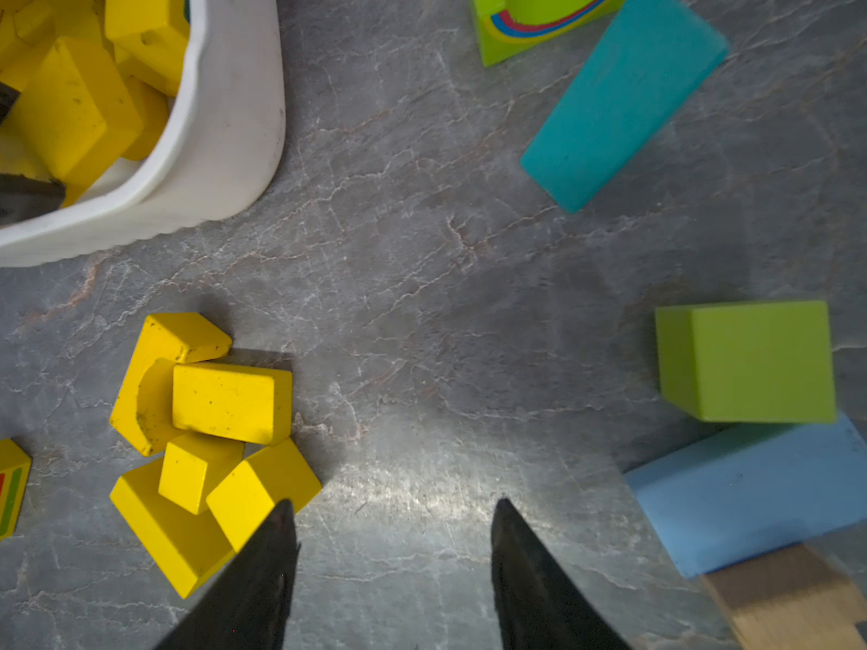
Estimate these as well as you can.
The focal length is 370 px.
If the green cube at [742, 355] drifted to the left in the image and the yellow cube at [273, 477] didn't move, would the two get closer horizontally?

Yes.

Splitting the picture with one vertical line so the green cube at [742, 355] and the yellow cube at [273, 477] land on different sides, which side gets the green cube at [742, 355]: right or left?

Right.

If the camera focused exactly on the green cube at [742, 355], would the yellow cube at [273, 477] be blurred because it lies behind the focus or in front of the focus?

Behind the focus.

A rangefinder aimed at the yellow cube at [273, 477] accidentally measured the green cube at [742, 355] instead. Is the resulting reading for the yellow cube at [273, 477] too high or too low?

Too low.

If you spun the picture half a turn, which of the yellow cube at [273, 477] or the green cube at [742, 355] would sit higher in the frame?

The yellow cube.

